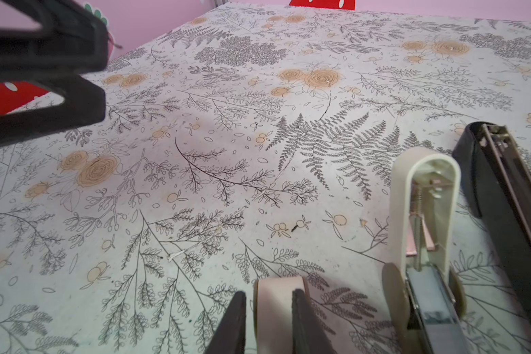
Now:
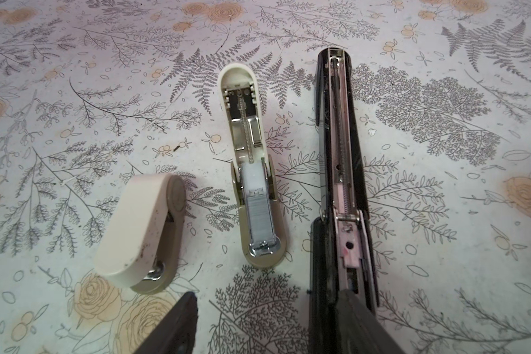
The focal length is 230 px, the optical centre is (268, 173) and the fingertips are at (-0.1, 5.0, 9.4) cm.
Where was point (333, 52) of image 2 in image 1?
[488, 127]
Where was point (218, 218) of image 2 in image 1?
[367, 340]
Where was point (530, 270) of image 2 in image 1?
out of view
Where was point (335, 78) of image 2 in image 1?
[506, 160]
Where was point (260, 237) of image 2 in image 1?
out of view
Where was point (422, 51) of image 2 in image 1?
out of view
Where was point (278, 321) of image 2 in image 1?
out of view
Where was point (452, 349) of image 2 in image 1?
out of view
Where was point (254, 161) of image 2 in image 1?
[422, 268]
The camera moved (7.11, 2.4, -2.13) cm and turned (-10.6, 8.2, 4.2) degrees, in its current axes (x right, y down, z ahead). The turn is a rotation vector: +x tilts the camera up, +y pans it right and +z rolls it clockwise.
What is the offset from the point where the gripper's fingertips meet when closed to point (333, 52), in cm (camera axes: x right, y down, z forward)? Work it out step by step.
In image 1: (488, 127)
Lens distortion: small
Corrected for the turn = (488, 127) rotated by (10.6, -8.2, -4.2) degrees = (437, 74)
Parallax in x = 437 - 333 = 104 px
Pixels from centre = 437 - 268 = 169 px
Depth = (focal length · move right - pixels from centre · move ahead) / parallax = (230 · 7.11 - 169 · (-2.13)) / 104 = (1635.3 - (-359.97)) / 104 = 1995.27 / 104 = 19.2 cm
Right of the camera ≈ 5.5 cm
Down from the camera ≈ -9.5 cm
From the fingertips = (right, down, depth) - fingertips = (5.5, -9.5, 19.2) - (-0.1, 5.0, 9.4) = (5.6, -14.5, 9.8) cm
Between the fingers? no
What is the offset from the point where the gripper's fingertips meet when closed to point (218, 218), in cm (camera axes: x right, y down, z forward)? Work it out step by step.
In image 1: (367, 340)
Lens distortion: small
Corrected for the turn = (367, 340) rotated by (10.6, -8.2, -4.2) degrees = (331, 271)
Parallax in x = 331 - 218 = 113 px
Pixels from centre = 331 - 268 = 63 px
Depth = (focal length · move right - pixels from centre · move ahead) / parallax = (230 · 7.11 - 63 · (-2.13)) / 113 = (1635.3 - (-134.19)) / 113 = 1769.49 / 113 = 15.7 cm
Right of the camera ≈ -3.4 cm
Down from the camera ≈ 2.9 cm
From the fingertips = (right, down, depth) - fingertips = (-3.4, 2.9, 15.7) - (-0.1, 5.0, 9.4) = (-3.3, -2.1, 6.3) cm
Between the fingers? no
